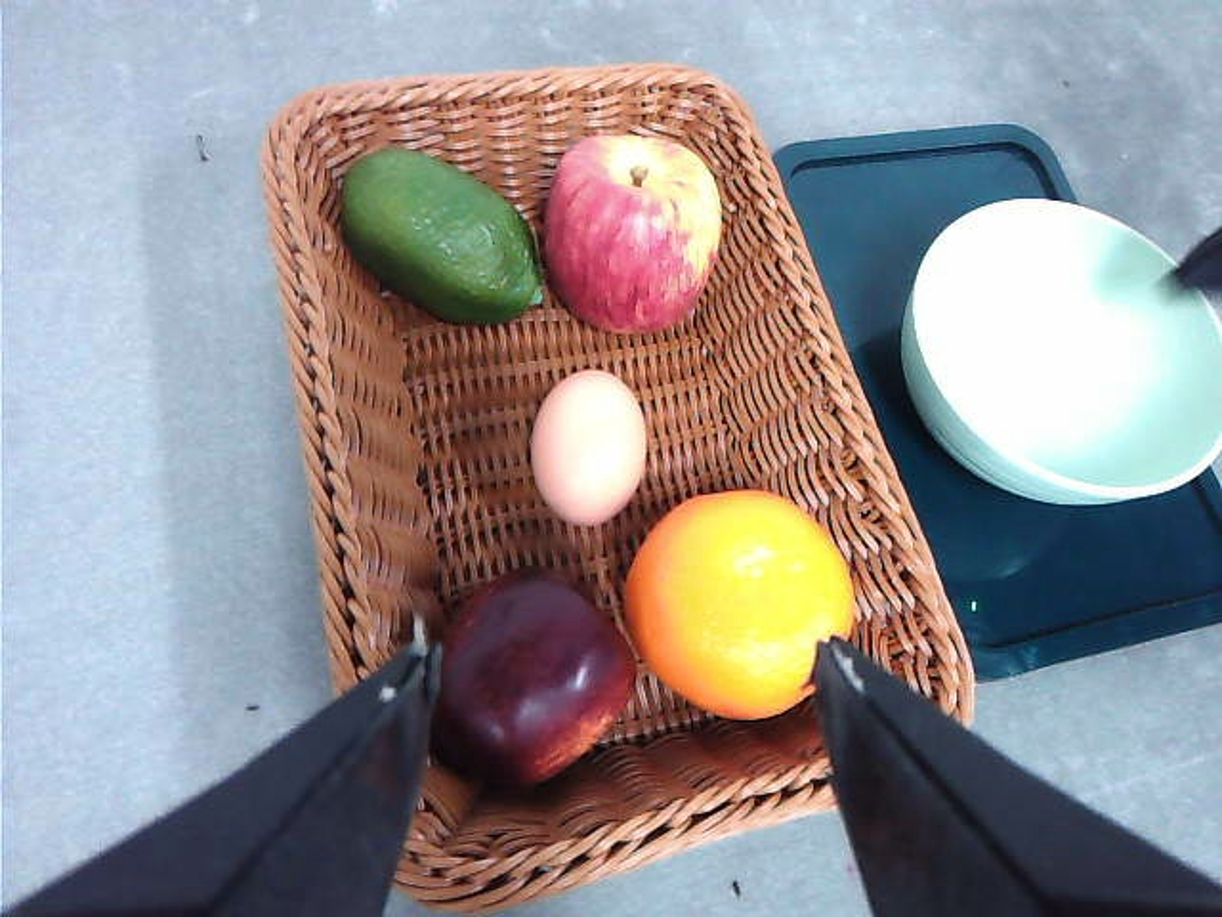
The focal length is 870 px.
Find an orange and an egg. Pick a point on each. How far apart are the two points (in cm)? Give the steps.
Orange: at (739, 583), depth ≈ 27.8 cm
Egg: at (587, 438), depth ≈ 31.3 cm
Gap across the image ≈ 7.0 cm
Depth gap = 31.3 - 27.8 = 3.5 cm
Straight-line distance = √(gap across the image² + depth gap²) = √(7.0² + 3.5²) = 7.8 cm
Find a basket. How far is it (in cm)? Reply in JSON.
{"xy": [417, 405], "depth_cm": 35.0}
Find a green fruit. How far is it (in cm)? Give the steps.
Pixel: (434, 234)
Opposite edges: (345, 181), (540, 297)
Size in pixels = √((540 - 345)² + (297 - 181)²) = 227 px
Physical size ≈ 8.4 cm
Distance from the camera = focal length · physical size / size in pixels = 870 · 8.4 / 227 = 32.2 cm
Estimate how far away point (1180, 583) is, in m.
0.38
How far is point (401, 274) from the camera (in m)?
0.34
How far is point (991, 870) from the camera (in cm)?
7.7
